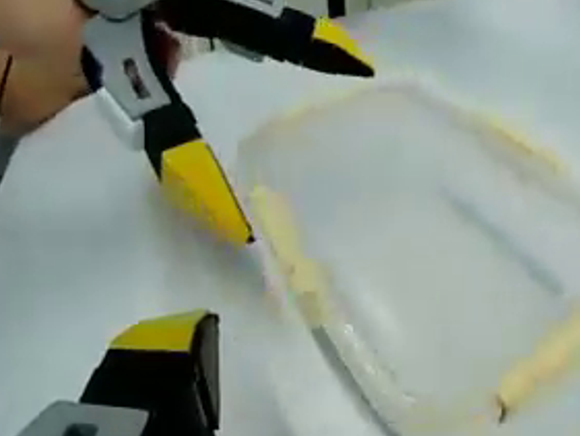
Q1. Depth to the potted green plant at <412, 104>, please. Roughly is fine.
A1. I'd need a view that shows the potted green plant, and this one doesn't.

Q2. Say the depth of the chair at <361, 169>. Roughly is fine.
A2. I can't tell, because I don't see any chair.

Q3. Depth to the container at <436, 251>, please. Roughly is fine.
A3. 23 centimeters

